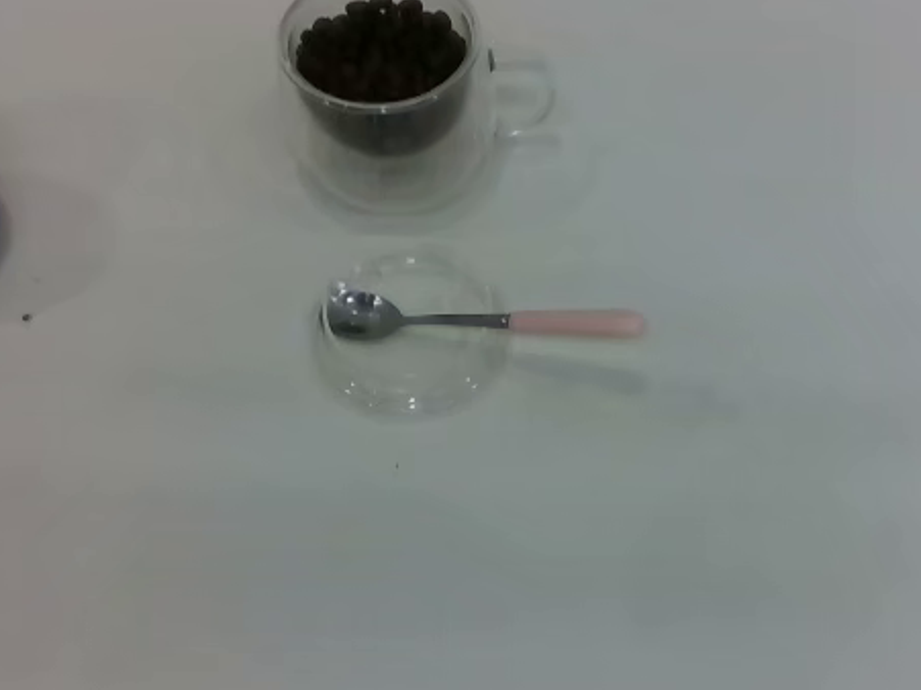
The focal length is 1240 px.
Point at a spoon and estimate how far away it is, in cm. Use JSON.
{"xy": [356, 315], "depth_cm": 55.1}
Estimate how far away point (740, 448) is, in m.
0.523
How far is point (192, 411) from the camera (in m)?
0.526
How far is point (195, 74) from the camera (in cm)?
61.9
